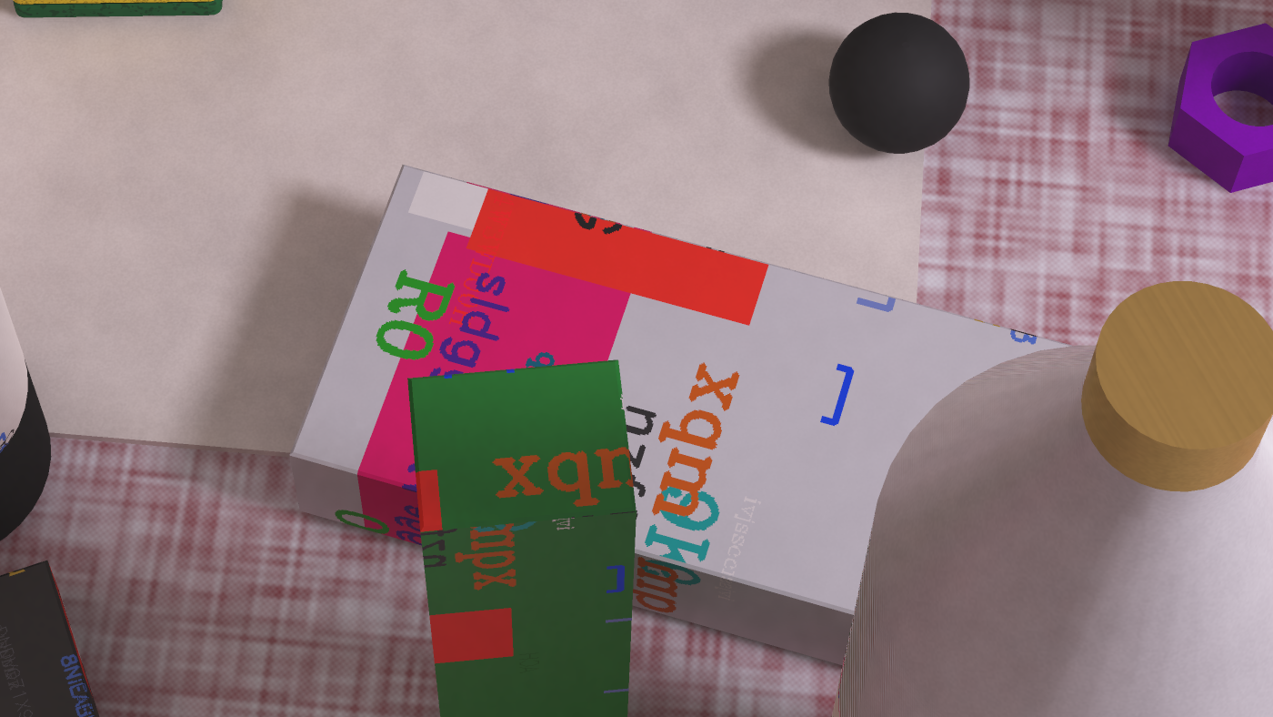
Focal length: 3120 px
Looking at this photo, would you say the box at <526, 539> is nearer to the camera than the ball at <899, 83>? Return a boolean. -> True
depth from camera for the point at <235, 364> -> About 836 mm from the camera.
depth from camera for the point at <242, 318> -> 842 mm or so.
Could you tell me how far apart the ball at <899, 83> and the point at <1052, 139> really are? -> Looks like 61 mm.
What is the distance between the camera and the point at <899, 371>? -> It's about 799 mm away.
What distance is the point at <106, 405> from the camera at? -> 830 mm or so.
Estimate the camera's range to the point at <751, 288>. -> I'd estimate 809 mm.
